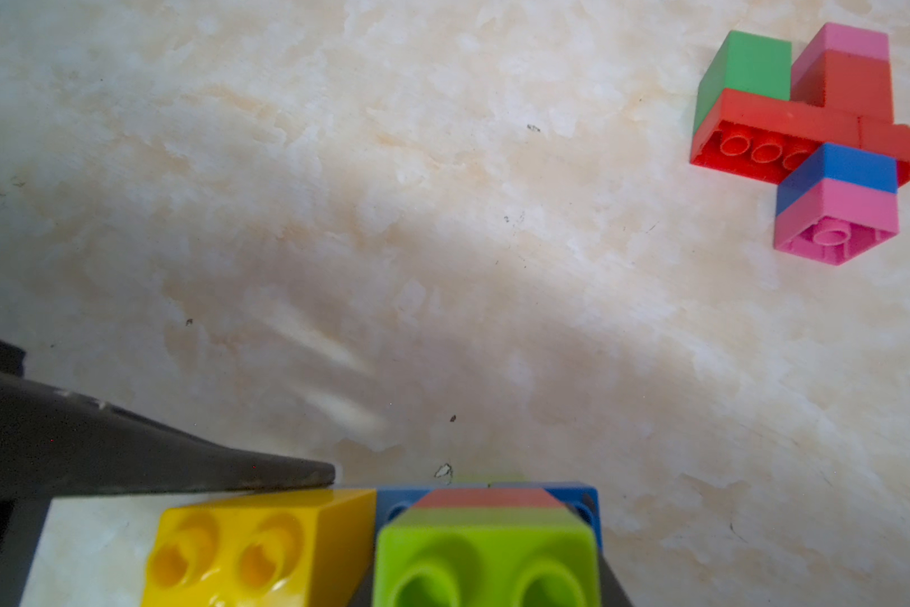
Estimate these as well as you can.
The lime brick at pixel <488, 591> is located 2 in from the end effector's fingertips.
